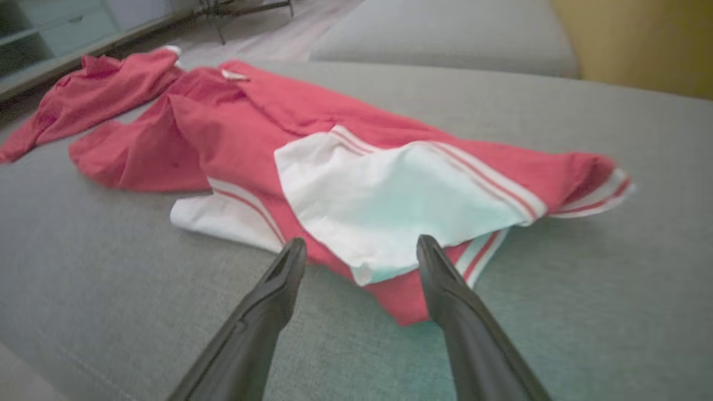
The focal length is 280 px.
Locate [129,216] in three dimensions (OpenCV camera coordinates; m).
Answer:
(-0.196, -0.005, 0.232)

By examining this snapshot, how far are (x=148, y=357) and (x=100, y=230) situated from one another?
13.3 centimetres

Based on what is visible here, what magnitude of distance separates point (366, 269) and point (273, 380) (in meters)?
0.08

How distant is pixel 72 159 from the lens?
26.6cm

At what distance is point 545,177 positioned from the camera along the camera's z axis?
15.2 cm

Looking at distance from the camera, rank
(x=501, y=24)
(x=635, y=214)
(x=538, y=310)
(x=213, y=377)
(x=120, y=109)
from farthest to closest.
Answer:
(x=501, y=24) > (x=120, y=109) > (x=635, y=214) > (x=538, y=310) > (x=213, y=377)

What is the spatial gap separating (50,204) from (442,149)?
1.223ft

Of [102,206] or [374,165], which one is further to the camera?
[102,206]

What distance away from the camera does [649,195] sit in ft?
0.60

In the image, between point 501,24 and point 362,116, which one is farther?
point 501,24

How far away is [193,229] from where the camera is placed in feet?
0.67

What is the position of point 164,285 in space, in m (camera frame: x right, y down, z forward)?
(-0.136, 0.044, 0.191)

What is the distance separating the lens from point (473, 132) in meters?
0.24

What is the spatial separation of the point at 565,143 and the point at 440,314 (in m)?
0.23

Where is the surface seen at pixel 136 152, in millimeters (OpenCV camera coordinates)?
(-178, -57, 218)

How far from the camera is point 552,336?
139 mm

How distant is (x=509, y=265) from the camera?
16.3 cm

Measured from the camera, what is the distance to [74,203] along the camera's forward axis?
0.25m

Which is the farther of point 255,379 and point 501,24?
point 501,24

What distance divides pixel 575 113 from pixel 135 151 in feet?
1.29

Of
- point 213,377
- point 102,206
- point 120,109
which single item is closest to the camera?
point 213,377

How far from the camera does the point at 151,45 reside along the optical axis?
2016 mm

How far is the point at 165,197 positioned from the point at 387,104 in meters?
0.23
